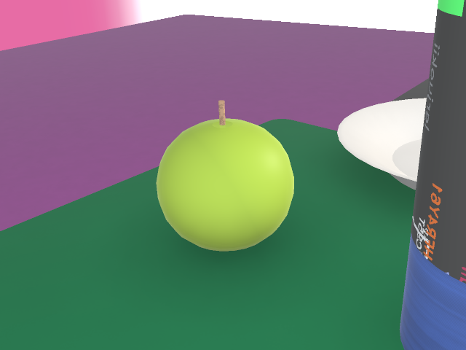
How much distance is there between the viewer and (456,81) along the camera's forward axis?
0.130m

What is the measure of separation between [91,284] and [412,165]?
0.189 meters

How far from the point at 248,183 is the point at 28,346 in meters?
0.098

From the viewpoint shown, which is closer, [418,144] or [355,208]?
[355,208]

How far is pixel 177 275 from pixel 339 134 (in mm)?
137

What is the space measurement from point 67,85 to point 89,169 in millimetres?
1435

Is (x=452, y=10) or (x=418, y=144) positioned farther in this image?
(x=418, y=144)

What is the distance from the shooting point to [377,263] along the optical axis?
222mm

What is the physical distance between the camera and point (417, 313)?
163 millimetres

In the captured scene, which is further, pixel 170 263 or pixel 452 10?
pixel 170 263

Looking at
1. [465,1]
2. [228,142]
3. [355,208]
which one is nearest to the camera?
[465,1]

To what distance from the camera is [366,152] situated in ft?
0.975

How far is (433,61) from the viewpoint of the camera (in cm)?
14.1

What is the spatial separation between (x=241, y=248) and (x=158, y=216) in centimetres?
6.0

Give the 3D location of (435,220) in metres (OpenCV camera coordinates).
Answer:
(0.056, 0.013, 0.147)

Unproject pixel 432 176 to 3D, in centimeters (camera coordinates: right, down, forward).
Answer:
(5.5, 0.0, 14.5)

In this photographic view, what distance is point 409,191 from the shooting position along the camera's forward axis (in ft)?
0.921

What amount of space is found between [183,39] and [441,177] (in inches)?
187.27

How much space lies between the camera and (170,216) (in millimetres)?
219

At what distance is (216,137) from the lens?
0.212 meters

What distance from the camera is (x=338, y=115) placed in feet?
8.609

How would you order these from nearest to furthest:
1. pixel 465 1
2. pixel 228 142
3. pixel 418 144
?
pixel 465 1, pixel 228 142, pixel 418 144

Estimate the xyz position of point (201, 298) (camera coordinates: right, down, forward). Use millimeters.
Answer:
(-12, 48, 205)
